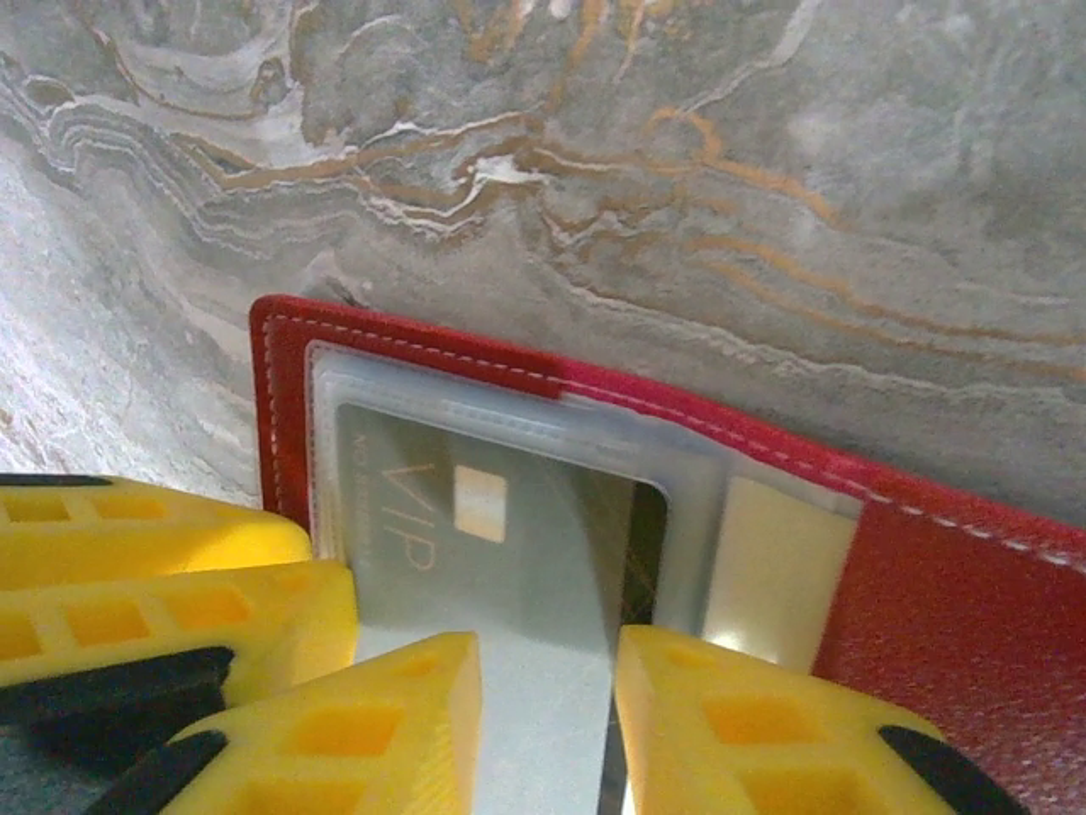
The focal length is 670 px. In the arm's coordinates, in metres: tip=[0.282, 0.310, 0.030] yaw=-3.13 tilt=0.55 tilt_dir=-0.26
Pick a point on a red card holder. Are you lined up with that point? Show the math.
Red card holder: pixel (956, 623)
Going straight down, the gripper lands at: (574, 634)
Error right in the image ≈ 0.047 m
Error up in the image ≈ 0.015 m
Image right, in the arm's axes = (cos(yaw), sin(yaw)) = (cos(-3.13), sin(-3.13)) = (-1.000, -0.012)
Image up, in the arm's axes = (-sin(yaw), cos(yaw)) = (0.012, -1.000)
Move = error right × image right + error up × image up = 0.047 × (-1.000, -0.012) + 0.015 × (0.012, -1.000) = (-0.047, -0.016) m
Goal = tip + move = (0.282, 0.310) + (-0.047, -0.016) = (0.235, 0.294) m
Length of the move = √((-0.047)² + (-0.016)²) = 0.050 m
Lined up (within 0.02 m)? 0.050 ≥ 0.02, so no
